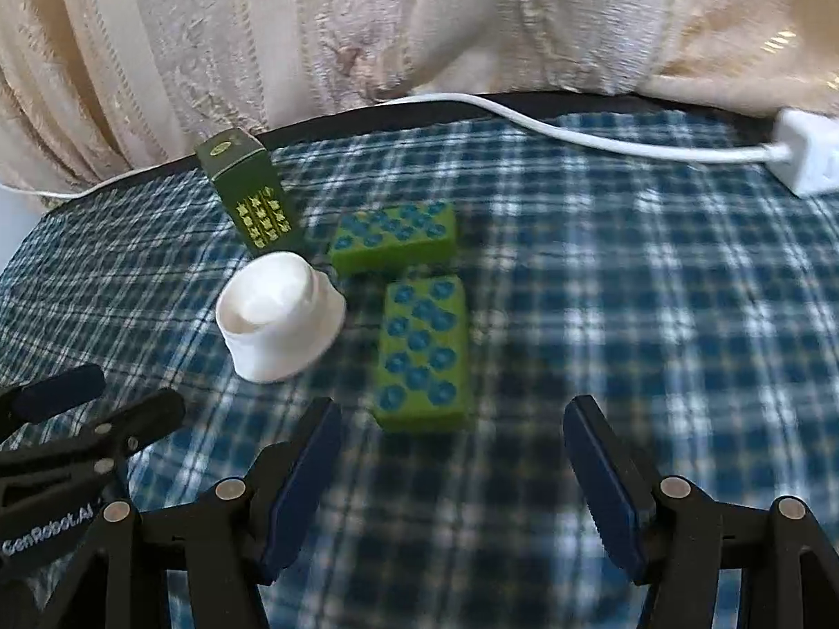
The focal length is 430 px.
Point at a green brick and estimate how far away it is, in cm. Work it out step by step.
Position in the image: (424, 331)
Opposite edges: (379, 353), (467, 353)
Span in pixels = 467 - 379 = 88 px
Actual span ≈ 3.2 cm
Depth = focal length × actual span / span in pixels = 430 × 3.2 / 88 = 15.6 cm
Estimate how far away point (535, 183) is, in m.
0.227
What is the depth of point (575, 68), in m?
0.244
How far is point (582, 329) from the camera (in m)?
0.160
